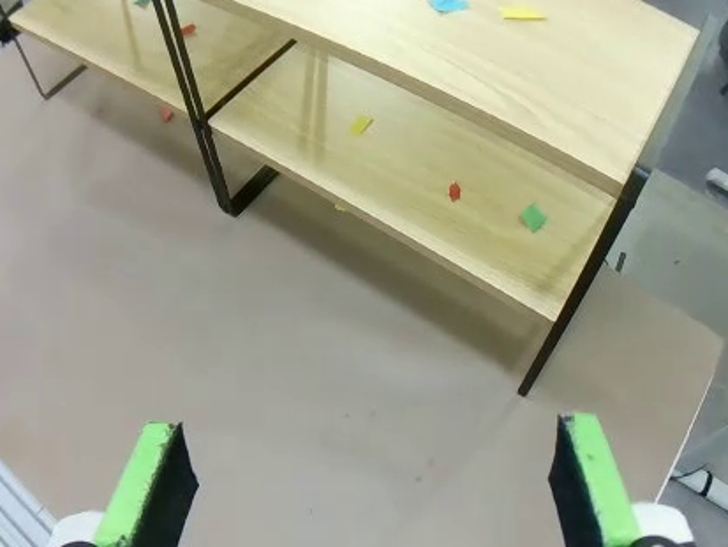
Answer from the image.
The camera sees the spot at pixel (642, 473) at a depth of 59.0 cm.
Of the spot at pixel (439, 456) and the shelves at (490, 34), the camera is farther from the spot at pixel (439, 456).
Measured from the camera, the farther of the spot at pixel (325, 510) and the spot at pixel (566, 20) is the spot at pixel (325, 510).
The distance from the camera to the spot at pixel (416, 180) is 58.4 cm.
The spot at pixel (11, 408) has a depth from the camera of 63.5 cm.
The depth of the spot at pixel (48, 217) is 76.5 cm.
